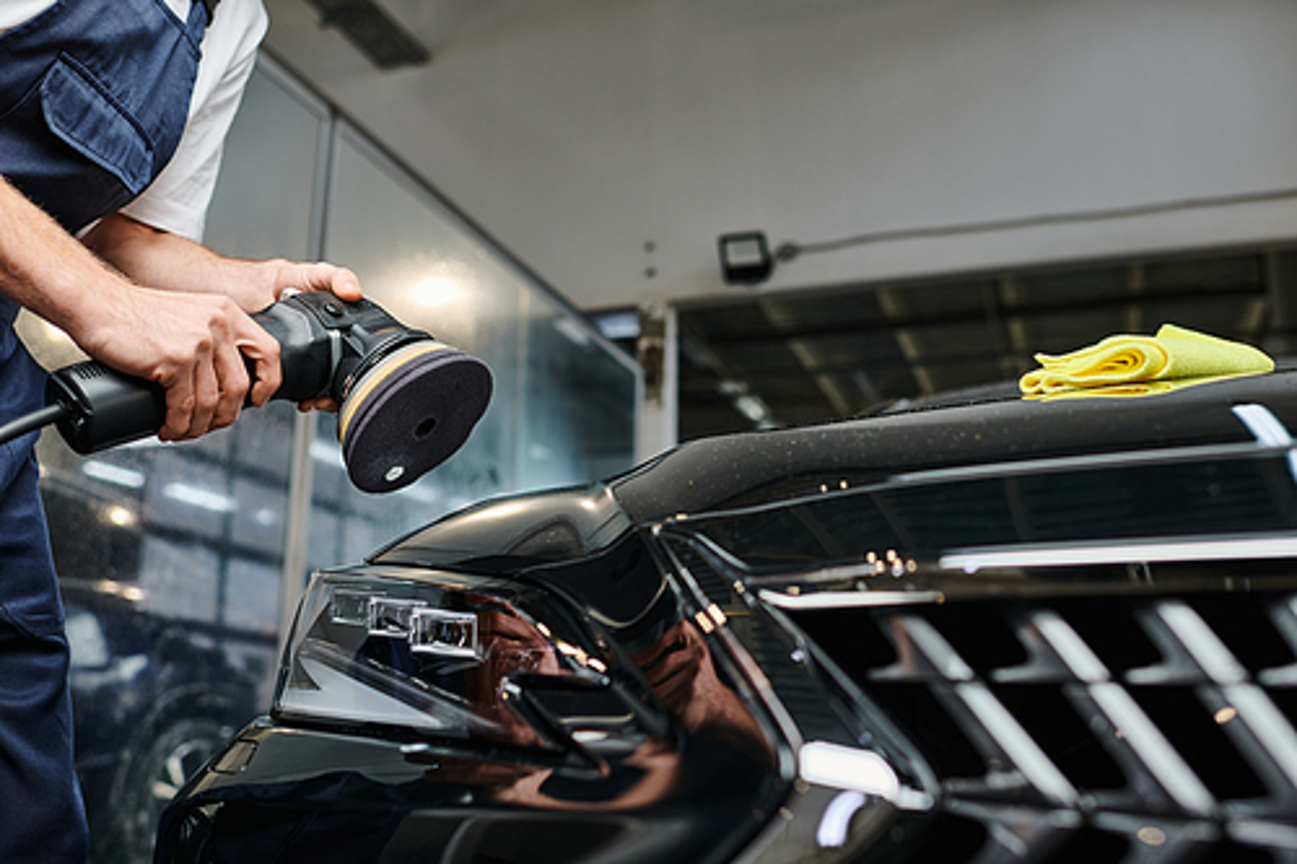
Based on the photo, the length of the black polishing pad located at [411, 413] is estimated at 14.6 cm.
